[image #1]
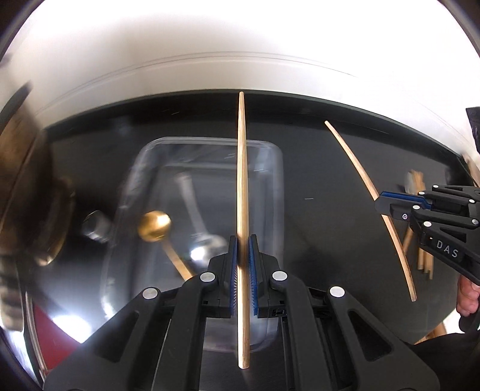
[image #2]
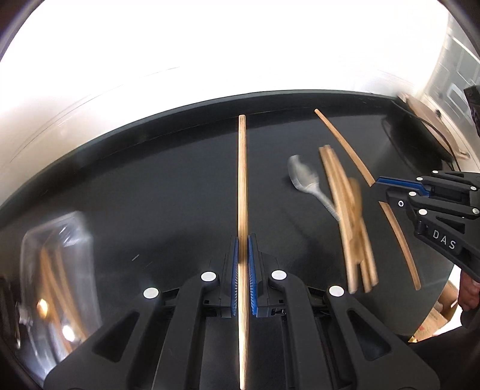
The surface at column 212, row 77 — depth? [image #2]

0.242 m.

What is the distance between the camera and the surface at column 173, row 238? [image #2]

Estimated at 0.176 m.

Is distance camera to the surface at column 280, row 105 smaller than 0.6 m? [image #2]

yes

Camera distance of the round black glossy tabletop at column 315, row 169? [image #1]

The round black glossy tabletop at column 315, row 169 sits about 0.236 m away.

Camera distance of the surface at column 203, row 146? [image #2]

The surface at column 203, row 146 sits about 0.245 m away.

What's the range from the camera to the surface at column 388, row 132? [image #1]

Its depth is about 0.304 m.

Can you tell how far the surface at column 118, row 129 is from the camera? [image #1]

I'd estimate 0.277 m.

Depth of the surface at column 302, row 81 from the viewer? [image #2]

Close to 0.295 m.

